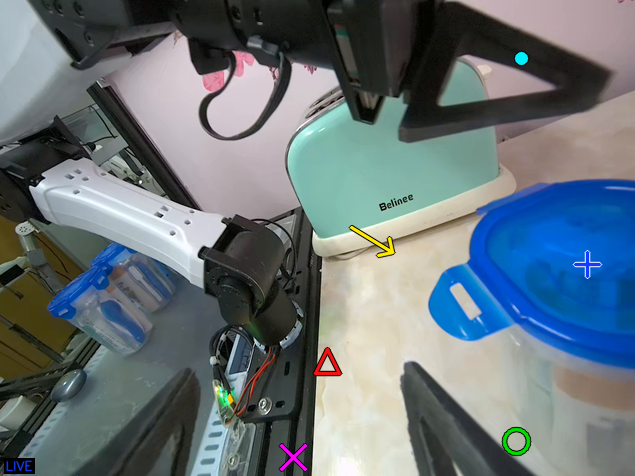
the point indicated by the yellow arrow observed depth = 384 mm
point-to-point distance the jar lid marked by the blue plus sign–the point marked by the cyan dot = 91 mm
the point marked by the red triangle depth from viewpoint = 304 mm
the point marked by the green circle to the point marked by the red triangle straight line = 164 mm
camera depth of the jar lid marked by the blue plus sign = 116 mm
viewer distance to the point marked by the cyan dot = 130 mm
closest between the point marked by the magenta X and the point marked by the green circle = The point marked by the green circle
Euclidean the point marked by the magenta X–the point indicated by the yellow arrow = 250 mm
